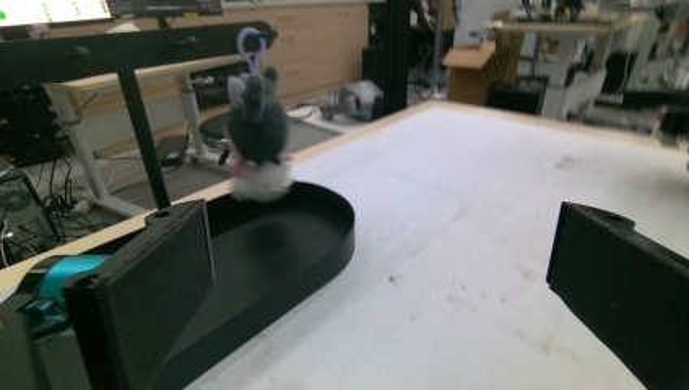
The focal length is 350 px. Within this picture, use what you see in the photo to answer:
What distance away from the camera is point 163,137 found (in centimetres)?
244.9

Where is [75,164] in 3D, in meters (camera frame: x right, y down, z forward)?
(-1.681, -0.187, 2.184)

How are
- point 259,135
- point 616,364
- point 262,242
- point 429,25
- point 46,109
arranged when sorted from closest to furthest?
1. point 616,364
2. point 259,135
3. point 262,242
4. point 46,109
5. point 429,25

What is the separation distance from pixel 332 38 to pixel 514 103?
1.832 metres

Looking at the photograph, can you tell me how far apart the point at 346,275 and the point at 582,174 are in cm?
35.8

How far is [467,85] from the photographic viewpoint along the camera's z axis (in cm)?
230.7

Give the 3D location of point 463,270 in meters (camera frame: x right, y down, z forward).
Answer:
(0.104, 0.066, 0.308)

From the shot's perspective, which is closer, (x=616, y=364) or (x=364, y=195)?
(x=616, y=364)

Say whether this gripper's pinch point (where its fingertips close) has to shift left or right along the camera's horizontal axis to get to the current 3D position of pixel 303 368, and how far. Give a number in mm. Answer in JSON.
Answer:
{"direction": "left", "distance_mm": 37}

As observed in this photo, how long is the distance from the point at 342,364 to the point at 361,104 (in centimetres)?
239.4

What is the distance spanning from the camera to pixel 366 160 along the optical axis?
520 mm

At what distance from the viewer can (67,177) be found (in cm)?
199.1

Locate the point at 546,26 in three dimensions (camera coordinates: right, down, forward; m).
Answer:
(1.008, -0.839, 1.746)

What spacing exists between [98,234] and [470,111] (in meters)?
0.689

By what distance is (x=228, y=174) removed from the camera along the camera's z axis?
78.33 inches

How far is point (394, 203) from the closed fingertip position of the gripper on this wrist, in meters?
0.299

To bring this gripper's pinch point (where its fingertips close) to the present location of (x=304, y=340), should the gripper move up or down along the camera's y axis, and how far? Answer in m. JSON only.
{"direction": "down", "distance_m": 0.096}

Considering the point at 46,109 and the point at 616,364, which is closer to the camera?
the point at 616,364

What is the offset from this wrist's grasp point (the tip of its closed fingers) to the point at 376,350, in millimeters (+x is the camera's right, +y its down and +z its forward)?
(12, 100, 129)

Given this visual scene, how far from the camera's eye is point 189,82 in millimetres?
1844

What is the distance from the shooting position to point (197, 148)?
6.819 ft

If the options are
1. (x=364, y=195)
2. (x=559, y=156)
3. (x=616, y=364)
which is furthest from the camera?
(x=559, y=156)

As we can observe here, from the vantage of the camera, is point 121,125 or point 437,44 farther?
point 437,44

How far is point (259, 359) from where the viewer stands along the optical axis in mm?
238

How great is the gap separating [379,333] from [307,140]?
2.197 meters

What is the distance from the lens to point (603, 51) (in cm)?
230.3

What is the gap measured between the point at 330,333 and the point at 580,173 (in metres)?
0.403
